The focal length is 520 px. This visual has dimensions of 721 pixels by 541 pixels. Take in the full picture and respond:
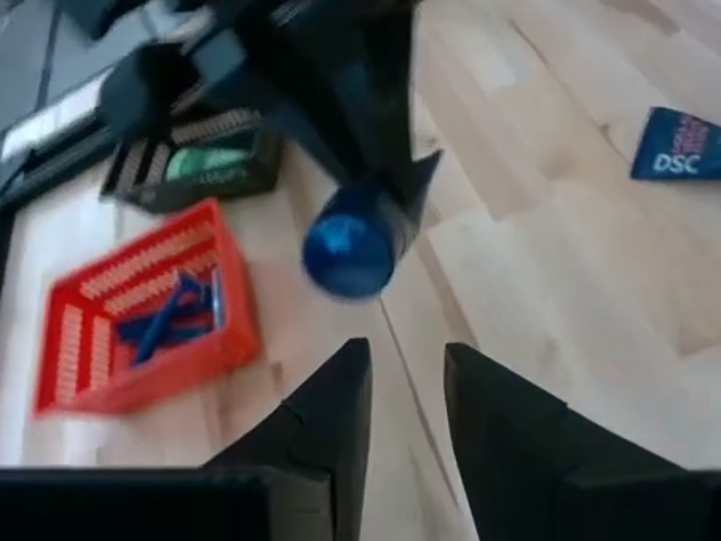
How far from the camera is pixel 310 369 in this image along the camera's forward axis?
13.08 inches

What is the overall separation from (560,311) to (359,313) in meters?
0.12

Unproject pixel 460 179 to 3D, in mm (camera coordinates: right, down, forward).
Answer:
(70, -63, 362)

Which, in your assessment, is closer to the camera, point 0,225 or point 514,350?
point 514,350

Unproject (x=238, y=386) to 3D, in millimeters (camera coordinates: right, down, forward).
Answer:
(-82, 78, 346)

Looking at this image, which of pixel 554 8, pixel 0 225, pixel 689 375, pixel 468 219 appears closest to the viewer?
pixel 689 375

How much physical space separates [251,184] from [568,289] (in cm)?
25.5

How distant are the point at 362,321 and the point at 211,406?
0.12 meters

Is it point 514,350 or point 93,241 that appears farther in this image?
point 93,241

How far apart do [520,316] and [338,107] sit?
16.4 cm

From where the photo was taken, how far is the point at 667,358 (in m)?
0.26

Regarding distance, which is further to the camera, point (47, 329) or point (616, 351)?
point (47, 329)

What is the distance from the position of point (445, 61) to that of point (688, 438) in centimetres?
32.4

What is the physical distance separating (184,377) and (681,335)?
295mm

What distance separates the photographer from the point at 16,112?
2656mm

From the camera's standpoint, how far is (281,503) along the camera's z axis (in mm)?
38

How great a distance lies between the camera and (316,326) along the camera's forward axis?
0.35m

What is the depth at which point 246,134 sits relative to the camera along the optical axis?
449 mm

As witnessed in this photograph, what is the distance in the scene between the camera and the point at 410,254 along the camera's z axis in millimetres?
346

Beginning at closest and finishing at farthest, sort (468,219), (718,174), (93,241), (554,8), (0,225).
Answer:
(718,174) < (468,219) < (554,8) < (93,241) < (0,225)

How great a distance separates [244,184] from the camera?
41.9 centimetres

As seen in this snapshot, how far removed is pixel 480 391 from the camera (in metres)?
0.08

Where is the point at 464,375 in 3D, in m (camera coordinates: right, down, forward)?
(0.018, 0.018, 0.088)
